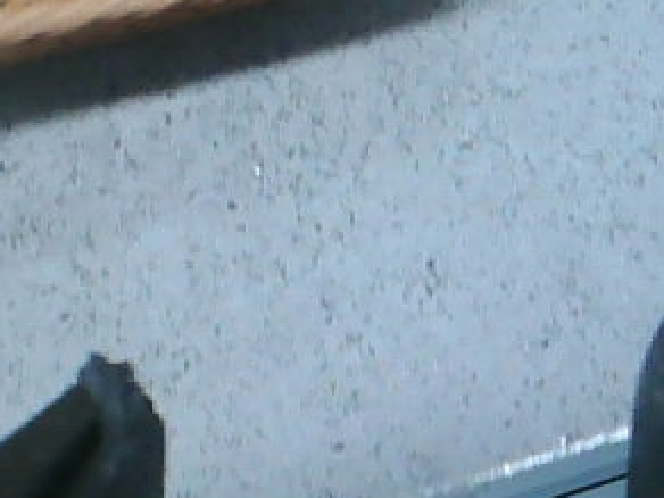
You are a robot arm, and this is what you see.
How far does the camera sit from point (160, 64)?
0.35 m

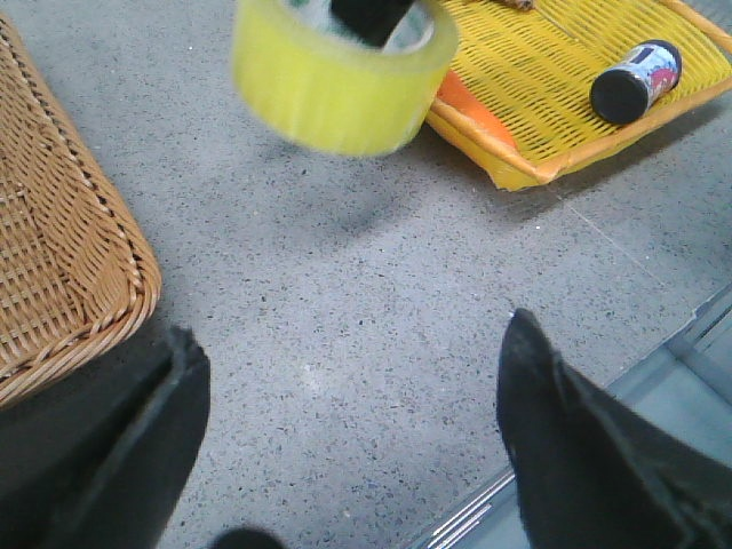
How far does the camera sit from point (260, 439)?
0.29 m

